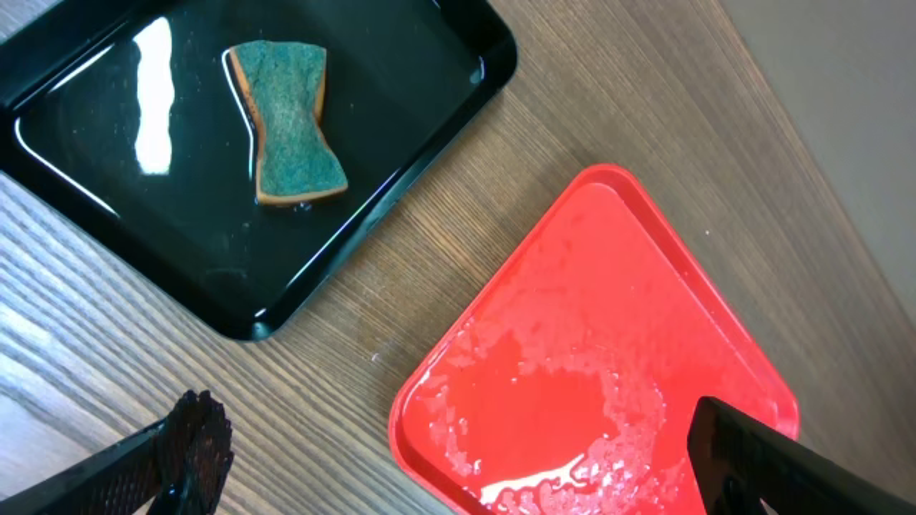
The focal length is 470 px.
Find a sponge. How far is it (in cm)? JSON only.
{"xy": [278, 69], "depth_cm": 26.7}
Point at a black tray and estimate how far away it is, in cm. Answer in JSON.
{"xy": [239, 256], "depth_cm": 29.2}
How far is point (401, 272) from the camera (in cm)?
33.7
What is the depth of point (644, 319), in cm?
42.5
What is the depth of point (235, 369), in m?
0.298
